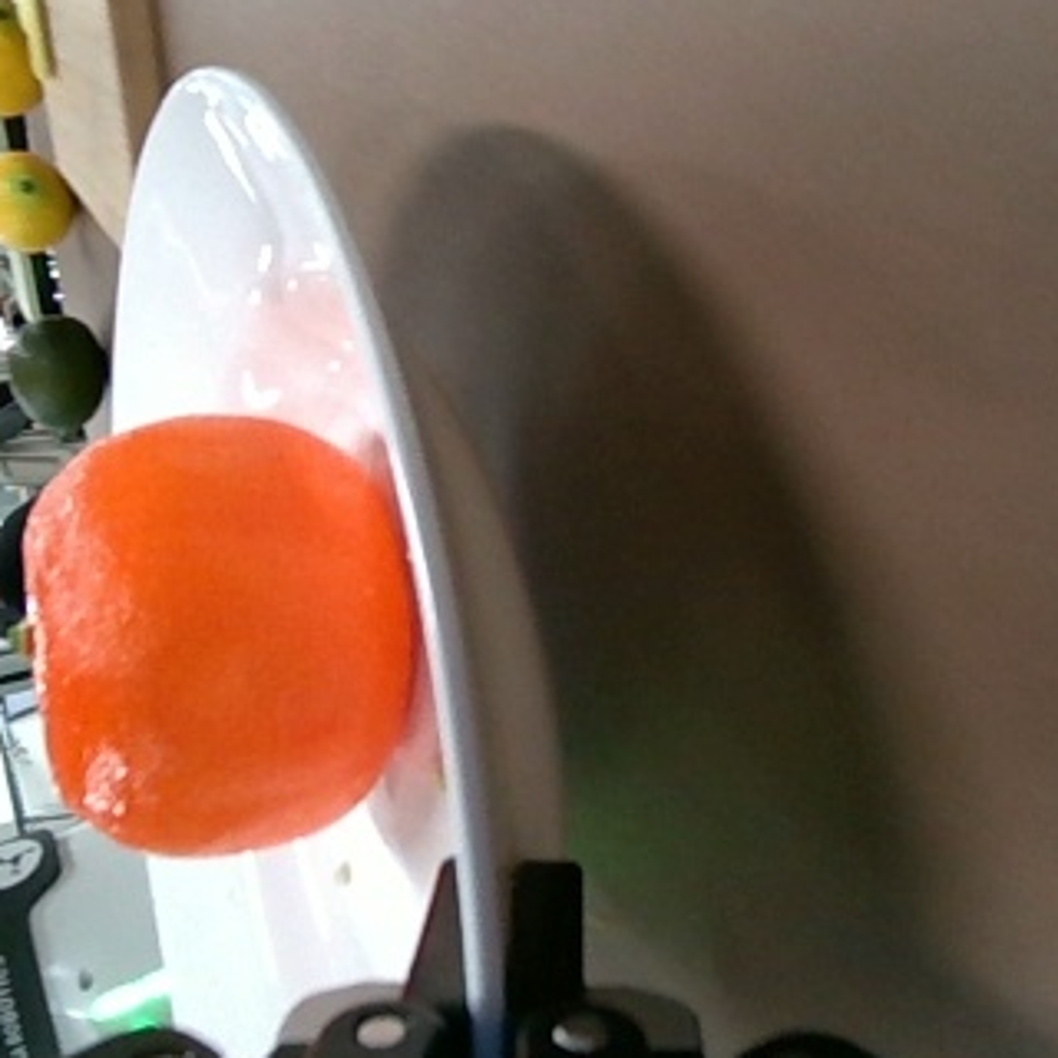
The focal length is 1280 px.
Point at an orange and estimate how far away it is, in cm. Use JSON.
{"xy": [216, 560], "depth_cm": 19.0}
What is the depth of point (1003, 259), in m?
0.110
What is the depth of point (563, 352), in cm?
19.6
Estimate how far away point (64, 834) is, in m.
0.675
